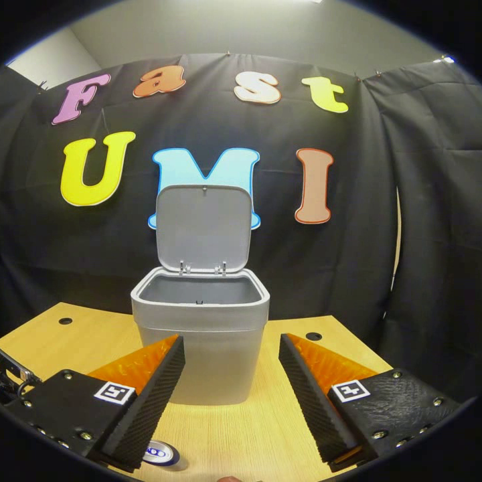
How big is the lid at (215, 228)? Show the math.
True size: about 18.9 cm
Edges: (156, 228), (250, 228)
Apparent size = 250 - 156 = 94 px
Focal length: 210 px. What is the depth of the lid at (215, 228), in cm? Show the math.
Depth = focal length * true size / apparent size = 210 * 18.9 / 94 = 42.2 cm
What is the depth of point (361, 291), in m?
0.708
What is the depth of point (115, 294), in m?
0.681
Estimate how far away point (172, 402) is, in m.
0.308
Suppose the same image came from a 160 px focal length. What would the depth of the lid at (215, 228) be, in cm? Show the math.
Depth = focal length * true size / apparent size = 160 * 18.9 / 94 = 32.2 cm
